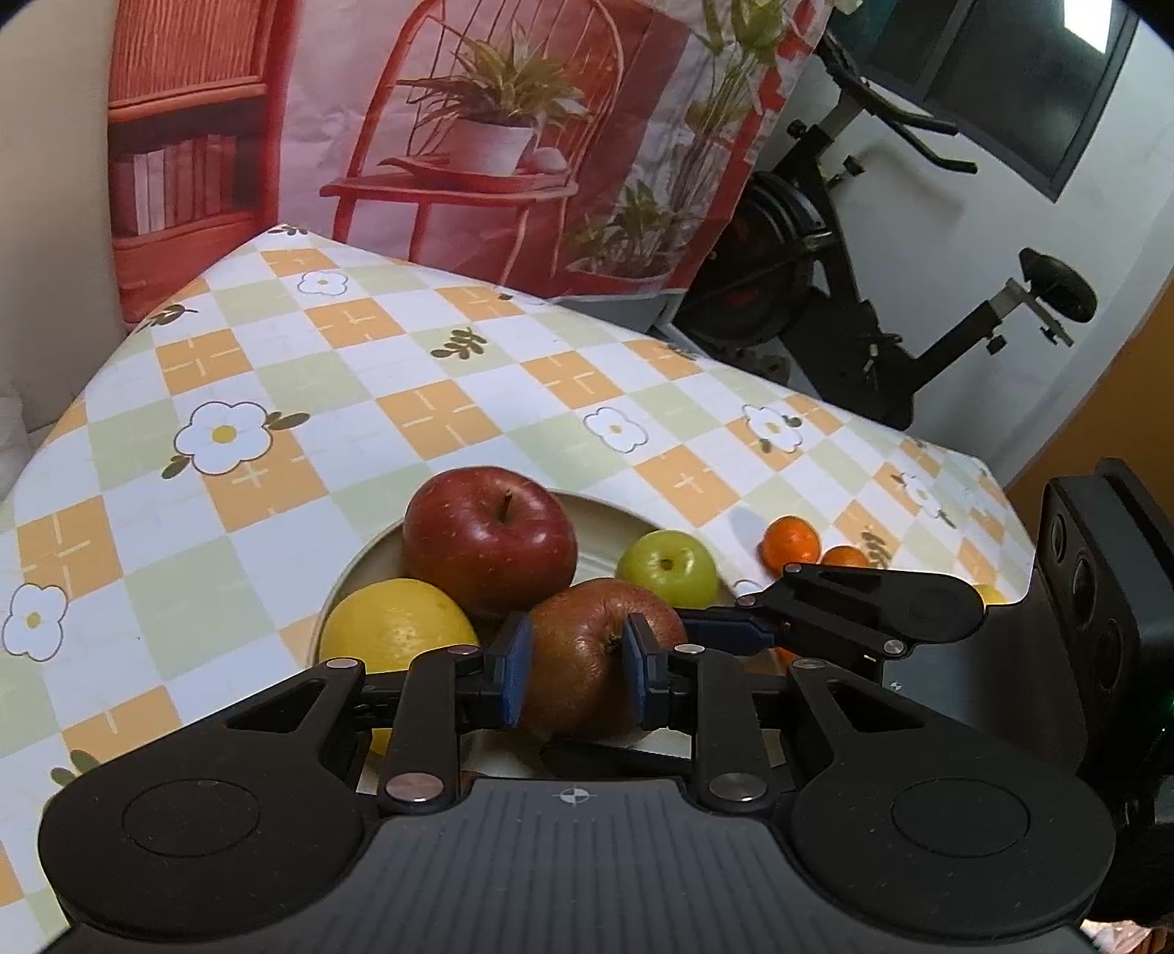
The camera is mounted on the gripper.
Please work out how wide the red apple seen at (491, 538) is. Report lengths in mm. 65 millimetres
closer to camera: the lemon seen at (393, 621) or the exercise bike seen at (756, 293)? The lemon
